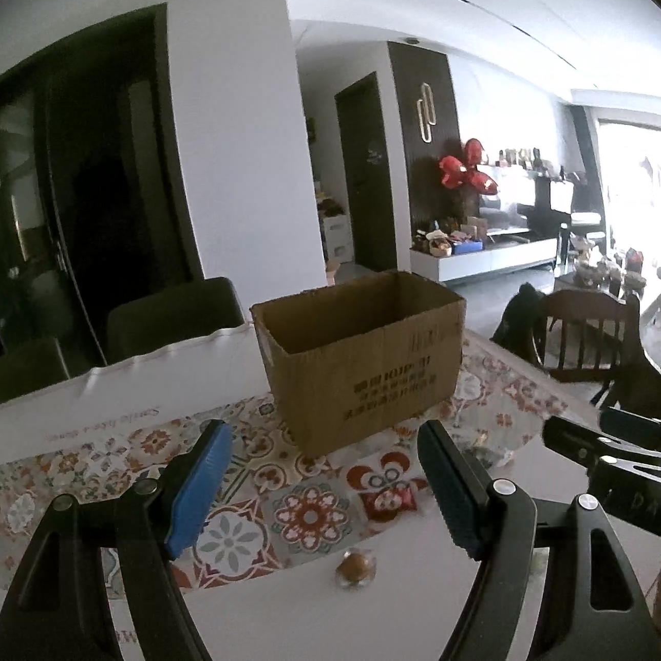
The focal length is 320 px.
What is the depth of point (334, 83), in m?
2.689
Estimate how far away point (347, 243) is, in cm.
362.8
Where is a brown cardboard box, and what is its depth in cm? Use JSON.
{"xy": [355, 358], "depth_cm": 30.8}
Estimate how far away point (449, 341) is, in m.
0.358
